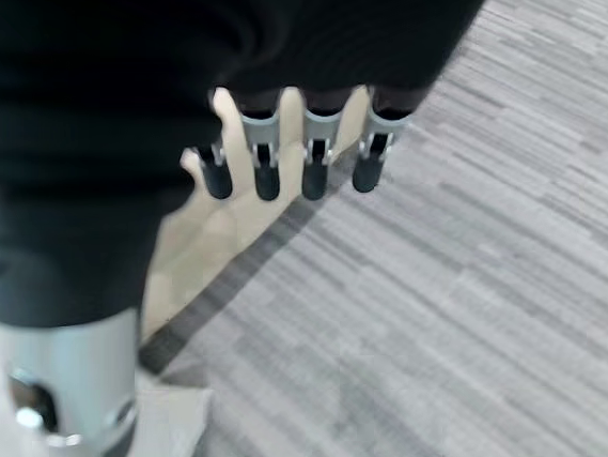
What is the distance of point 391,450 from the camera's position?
21.64 inches

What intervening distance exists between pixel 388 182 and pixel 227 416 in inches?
25.16

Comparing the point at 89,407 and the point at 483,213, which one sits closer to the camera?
the point at 89,407

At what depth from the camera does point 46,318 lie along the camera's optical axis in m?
0.06

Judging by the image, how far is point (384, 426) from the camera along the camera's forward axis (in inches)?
22.36

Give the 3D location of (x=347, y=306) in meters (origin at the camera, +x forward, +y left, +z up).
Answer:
(0.685, -0.090, -0.160)

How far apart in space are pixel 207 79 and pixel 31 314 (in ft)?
0.17

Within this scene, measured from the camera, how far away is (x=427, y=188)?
0.86m

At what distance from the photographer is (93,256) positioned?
5.7cm

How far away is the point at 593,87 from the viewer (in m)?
1.10

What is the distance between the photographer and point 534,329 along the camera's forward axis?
0.68m

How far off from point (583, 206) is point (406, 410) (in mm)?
676

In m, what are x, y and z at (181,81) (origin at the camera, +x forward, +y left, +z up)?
(0.060, 0.022, 0.025)

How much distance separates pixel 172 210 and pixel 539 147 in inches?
44.24

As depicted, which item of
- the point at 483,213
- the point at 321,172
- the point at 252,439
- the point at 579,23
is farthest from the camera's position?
the point at 579,23

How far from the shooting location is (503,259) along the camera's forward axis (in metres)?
0.76

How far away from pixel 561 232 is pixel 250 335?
0.74 metres

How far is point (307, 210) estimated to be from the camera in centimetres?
81.5

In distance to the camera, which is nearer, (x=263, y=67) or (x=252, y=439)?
(x=263, y=67)

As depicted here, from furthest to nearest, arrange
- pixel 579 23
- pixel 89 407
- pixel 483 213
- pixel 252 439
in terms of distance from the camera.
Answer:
pixel 579 23 > pixel 483 213 > pixel 252 439 > pixel 89 407

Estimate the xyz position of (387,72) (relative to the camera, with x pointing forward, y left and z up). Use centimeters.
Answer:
(8.1, -1.9, 3.5)

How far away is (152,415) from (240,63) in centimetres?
53.7

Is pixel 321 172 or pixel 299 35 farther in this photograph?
pixel 321 172
